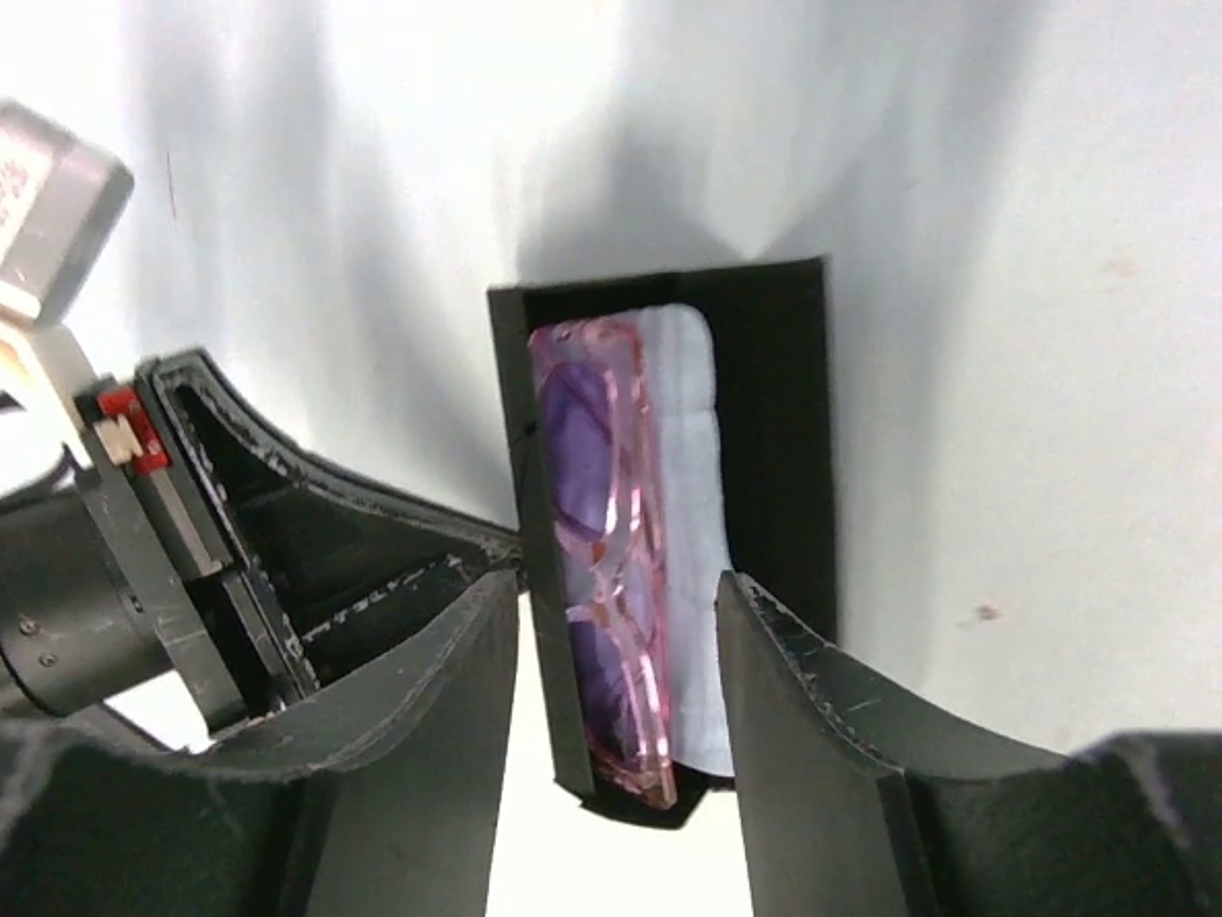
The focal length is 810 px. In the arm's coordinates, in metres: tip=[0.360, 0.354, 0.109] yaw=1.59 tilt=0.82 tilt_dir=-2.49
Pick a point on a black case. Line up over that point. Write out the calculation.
Black case: at (766, 314)
Going straight down, the gripper lands at: (787, 492)
Offset right in the picture: about -0.007 m
Offset up in the picture: about 0.047 m
Picture right, in the arm's axes = (cos(yaw), sin(yaw)) = (cos(1.59), sin(1.59)) = (-0.019, 1.000)
Picture up, in the arm's axes = (-sin(yaw), cos(yaw)) = (-1.000, -0.019)
Move = offset right * picture right + offset up * picture up = -0.007 * (-0.019, 1.000) + 0.047 * (-1.000, -0.019) = (-0.047, -0.008) m
Target = tip + move = (0.360, 0.354) + (-0.047, -0.008) = (0.313, 0.346) m
Length of the move = sqrt((-0.047)^2 + (-0.008)^2) = 0.048 m
Lined up already (within 0.02 m)? 0.048 >= 0.02, so no
